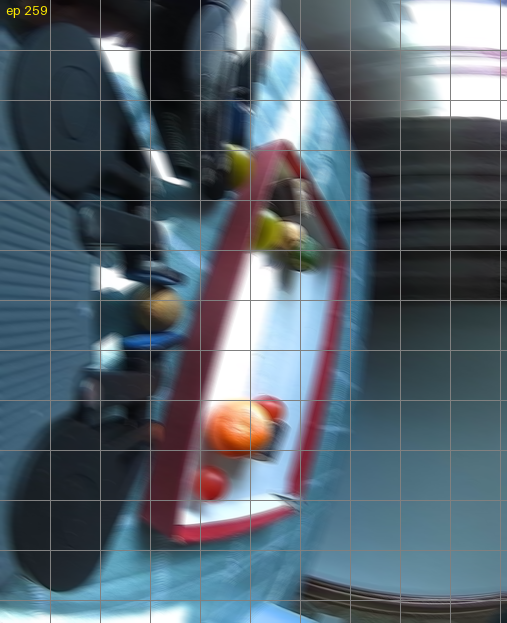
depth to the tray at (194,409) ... 15.3cm
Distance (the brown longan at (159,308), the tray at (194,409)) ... 6.0cm
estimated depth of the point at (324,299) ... 35.1cm
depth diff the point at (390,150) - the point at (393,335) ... -37.5cm
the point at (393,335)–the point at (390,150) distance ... 78.5cm
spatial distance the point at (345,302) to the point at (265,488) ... 32.4cm
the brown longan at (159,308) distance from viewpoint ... 13.4cm
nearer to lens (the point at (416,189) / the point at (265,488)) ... the point at (265,488)
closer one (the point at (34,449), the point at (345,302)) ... the point at (34,449)
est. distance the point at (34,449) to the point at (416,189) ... 104.8cm
